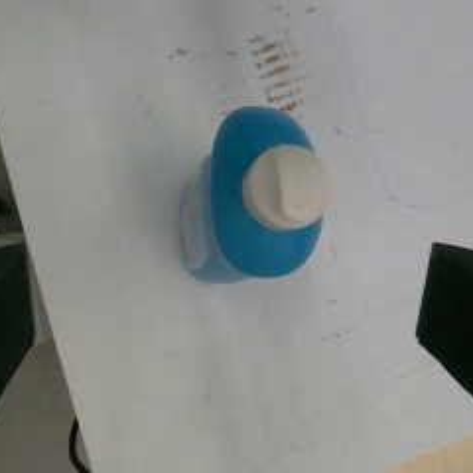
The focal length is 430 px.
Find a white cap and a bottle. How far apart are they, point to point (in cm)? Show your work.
White cap: pixel (284, 182), depth ≈ 15.4 cm
Bottle: pixel (255, 196), depth ≈ 16.3 cm
Gap across the image ≈ 1.0 cm
Depth gap = 16.3 − 15.4 = 0.9 cm
Straight-line distance = √(gap across the image² + depth gap²) = √(1.0² + 0.9²) = 1.3 cm
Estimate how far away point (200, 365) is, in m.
0.341
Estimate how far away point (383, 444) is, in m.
0.350
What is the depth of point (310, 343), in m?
0.352
